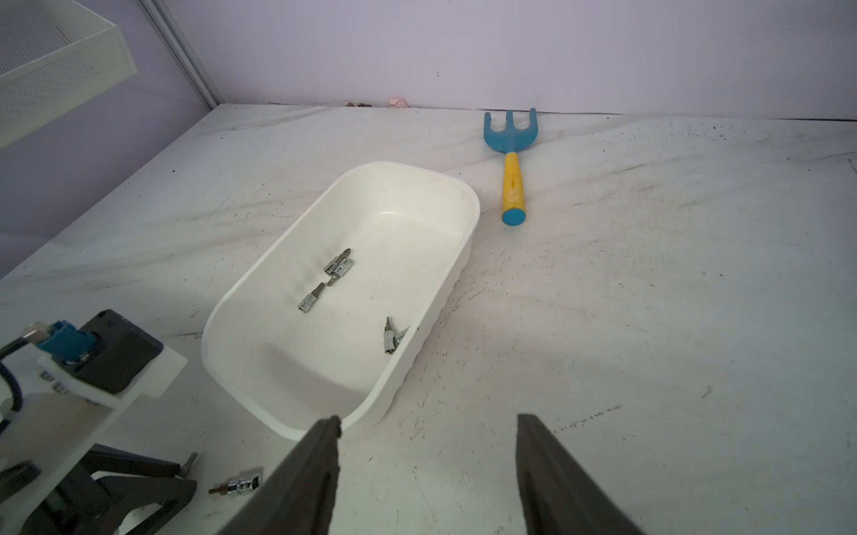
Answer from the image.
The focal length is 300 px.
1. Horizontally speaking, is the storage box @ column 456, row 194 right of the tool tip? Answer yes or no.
Yes
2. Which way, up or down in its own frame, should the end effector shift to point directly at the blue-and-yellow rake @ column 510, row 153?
Up
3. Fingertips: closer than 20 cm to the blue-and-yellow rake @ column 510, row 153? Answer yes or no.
No
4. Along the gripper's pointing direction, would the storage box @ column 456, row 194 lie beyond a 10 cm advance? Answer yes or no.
Yes
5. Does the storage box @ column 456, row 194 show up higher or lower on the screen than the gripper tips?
Higher
